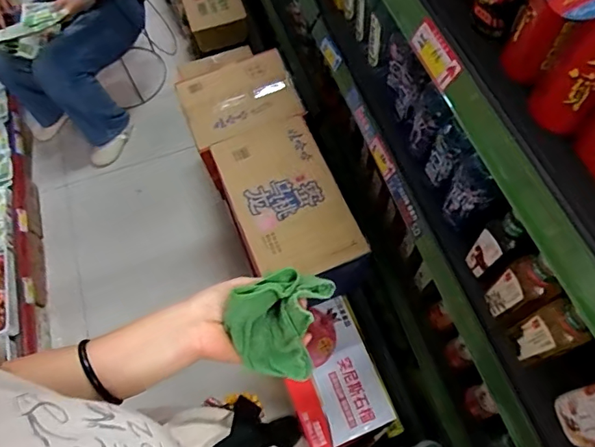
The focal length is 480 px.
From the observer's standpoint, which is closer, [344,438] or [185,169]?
[344,438]

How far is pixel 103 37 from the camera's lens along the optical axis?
1564 millimetres

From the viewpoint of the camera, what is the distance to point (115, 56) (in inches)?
64.40

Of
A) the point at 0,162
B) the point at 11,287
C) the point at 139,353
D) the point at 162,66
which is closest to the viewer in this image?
the point at 139,353

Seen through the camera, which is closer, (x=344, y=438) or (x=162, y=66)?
(x=344, y=438)

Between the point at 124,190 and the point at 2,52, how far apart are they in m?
0.571

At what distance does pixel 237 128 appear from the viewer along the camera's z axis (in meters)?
1.083

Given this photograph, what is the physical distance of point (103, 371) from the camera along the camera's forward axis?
439mm

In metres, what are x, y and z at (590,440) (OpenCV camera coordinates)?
(0.366, 0.271, 0.595)

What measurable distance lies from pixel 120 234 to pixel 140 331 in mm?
1401

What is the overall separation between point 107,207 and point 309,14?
3.303 ft

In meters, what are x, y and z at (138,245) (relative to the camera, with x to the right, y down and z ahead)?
(-0.584, 0.082, 1.743)

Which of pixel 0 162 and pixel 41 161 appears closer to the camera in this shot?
pixel 0 162

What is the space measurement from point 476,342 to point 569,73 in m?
0.592

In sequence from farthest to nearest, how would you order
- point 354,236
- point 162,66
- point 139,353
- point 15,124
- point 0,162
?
point 162,66 → point 15,124 → point 0,162 → point 354,236 → point 139,353

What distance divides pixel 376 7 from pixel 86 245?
1382mm

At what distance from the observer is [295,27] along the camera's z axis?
1.488m

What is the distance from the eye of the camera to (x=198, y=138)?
1.080 m

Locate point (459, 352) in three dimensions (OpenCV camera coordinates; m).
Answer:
(0.316, 0.251, 0.928)

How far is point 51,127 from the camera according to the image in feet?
5.870

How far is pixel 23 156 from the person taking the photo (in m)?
1.718

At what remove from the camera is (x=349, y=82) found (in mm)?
1001

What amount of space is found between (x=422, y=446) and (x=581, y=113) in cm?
81.1
